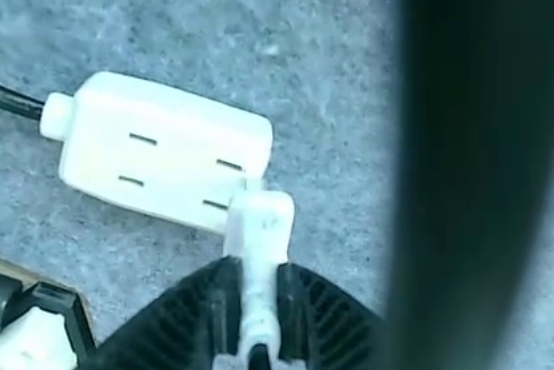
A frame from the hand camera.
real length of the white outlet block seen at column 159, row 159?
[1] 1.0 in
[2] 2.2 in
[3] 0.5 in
[2]
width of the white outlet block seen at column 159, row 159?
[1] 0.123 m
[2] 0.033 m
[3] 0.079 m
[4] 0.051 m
[2]
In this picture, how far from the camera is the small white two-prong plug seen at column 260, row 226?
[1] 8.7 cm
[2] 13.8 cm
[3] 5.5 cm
[2]
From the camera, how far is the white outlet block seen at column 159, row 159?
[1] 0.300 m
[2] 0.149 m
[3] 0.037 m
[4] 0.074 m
[2]
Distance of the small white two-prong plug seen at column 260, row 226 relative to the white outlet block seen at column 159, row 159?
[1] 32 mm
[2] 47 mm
[1]
